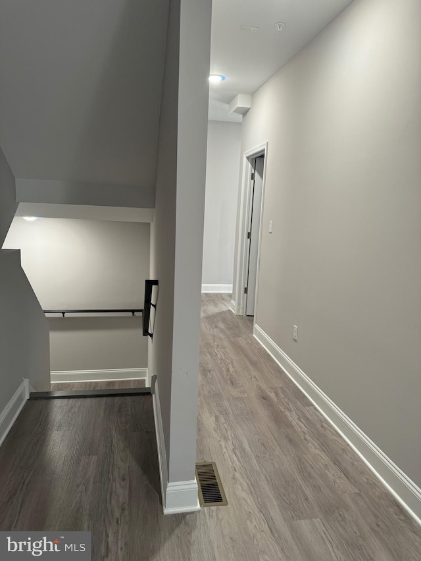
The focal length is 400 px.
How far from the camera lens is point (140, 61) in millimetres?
2158

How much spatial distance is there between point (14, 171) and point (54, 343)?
3.15m

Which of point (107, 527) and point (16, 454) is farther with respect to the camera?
point (16, 454)

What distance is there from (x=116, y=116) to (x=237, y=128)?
3.99m

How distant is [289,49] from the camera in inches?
125

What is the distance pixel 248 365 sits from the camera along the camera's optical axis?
137 inches

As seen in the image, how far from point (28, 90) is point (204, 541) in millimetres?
2418

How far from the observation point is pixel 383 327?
211cm

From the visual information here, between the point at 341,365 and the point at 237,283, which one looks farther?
the point at 237,283

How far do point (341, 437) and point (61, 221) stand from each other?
12.9ft

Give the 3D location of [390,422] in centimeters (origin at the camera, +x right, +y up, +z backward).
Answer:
(92, -72, -204)

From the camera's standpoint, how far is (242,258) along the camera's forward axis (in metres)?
5.06

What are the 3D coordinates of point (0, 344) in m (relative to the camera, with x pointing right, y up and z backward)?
(-1.16, -0.36, -2.21)

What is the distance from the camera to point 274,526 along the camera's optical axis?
174cm

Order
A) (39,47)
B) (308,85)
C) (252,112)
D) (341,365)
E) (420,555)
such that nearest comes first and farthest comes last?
(420,555), (39,47), (341,365), (308,85), (252,112)

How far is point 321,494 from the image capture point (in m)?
1.95

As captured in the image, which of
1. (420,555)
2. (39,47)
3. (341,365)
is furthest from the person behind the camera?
(341,365)

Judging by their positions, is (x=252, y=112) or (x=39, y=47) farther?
(x=252, y=112)

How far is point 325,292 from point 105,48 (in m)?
1.96

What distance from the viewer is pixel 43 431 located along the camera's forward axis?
90.7 inches

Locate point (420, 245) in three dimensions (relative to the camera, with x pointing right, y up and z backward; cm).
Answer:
(96, 16, -184)

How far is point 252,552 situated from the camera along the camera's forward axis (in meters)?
1.60

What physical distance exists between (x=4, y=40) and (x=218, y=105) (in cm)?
349
